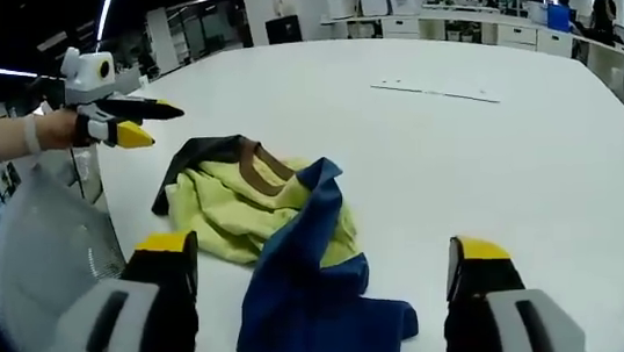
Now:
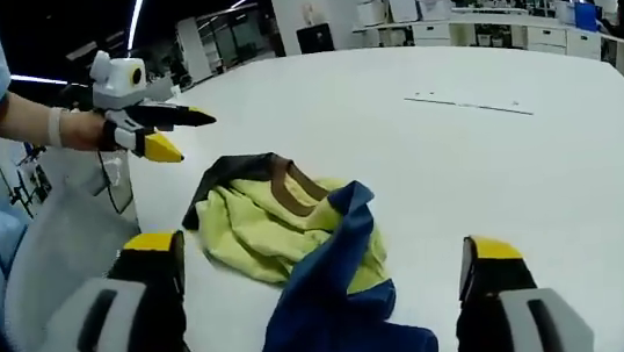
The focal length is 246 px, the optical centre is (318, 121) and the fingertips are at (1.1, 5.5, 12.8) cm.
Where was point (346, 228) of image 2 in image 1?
[315, 201]
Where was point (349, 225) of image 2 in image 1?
[318, 197]
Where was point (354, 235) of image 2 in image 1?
[323, 209]
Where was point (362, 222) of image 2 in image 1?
[330, 197]
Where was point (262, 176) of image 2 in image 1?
[231, 157]
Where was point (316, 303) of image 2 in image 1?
[288, 278]
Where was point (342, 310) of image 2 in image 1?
[316, 284]
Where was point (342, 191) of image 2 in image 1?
[310, 168]
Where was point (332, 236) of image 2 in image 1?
[301, 212]
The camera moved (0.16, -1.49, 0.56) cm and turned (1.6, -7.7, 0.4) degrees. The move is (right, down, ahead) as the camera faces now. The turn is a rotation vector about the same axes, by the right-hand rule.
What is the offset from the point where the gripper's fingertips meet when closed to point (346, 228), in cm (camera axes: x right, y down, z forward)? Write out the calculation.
In image 1: (315, 201)
Lens distortion: too large to triangulate
Estimated depth ≈ 17.2 cm
Right of the camera ≈ 2.1 cm
Down from the camera ≈ 8.0 cm
From the fingertips = (right, down, depth) - fingertips = (2.1, 8.0, 17.2) - (1.1, 5.5, 12.8) = (1.0, 2.5, 4.4) cm
Would the fingertips close on that exact spot? no
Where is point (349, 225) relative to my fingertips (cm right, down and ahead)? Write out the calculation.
In image 1: (318, 197)
Lens distortion: too large to triangulate
Estimated depth ≈ 17.6 cm
Right of the camera ≈ 2.4 cm
Down from the camera ≈ 7.9 cm
From the fingertips = (right, down, depth) - fingertips = (2.4, 7.9, 17.6) - (1.1, 5.5, 12.8) = (1.3, 2.4, 4.8) cm
Would the fingertips close on that exact spot? no
